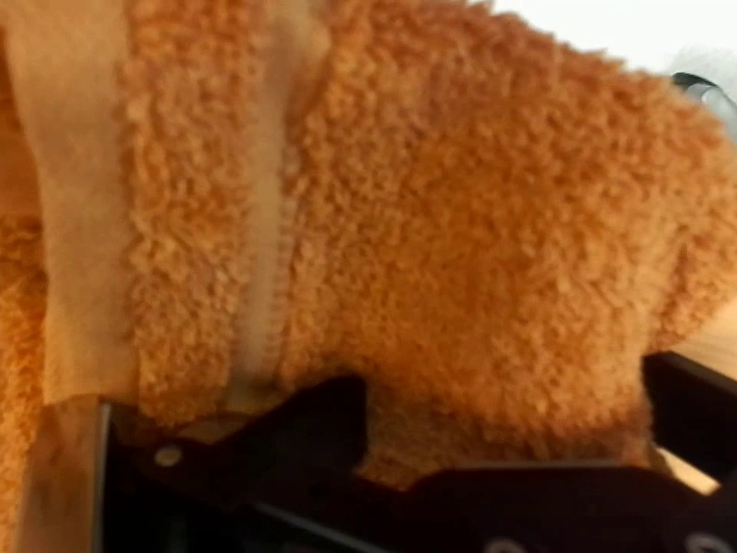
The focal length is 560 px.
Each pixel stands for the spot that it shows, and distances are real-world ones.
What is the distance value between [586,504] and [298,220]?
0.067 meters

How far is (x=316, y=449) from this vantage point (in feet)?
0.348

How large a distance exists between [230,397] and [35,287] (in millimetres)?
45

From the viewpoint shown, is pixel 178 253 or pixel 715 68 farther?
pixel 715 68

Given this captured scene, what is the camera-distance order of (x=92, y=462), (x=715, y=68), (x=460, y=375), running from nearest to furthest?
(x=92, y=462)
(x=460, y=375)
(x=715, y=68)

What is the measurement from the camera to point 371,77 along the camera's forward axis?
0.095m

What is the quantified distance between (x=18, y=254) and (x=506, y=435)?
10.2cm

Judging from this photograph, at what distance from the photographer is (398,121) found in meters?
0.099

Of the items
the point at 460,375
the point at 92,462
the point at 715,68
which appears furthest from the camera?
the point at 715,68

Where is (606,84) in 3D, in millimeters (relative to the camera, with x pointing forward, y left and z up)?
(97, -41, 33)

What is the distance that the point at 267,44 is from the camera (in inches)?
3.64

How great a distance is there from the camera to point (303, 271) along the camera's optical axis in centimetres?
11.1

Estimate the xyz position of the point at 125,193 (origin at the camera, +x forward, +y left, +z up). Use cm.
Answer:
(9.8, 4.2, 1.4)

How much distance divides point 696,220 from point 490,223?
0.039 m

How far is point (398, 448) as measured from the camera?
123 millimetres

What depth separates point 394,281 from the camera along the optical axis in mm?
112

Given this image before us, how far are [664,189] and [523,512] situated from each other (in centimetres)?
6.2

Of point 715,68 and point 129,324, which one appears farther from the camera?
point 715,68

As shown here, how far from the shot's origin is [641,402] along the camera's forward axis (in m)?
0.111

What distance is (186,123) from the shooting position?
9.4 cm

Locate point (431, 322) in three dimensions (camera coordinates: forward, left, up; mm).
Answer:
(111, -13, -9)
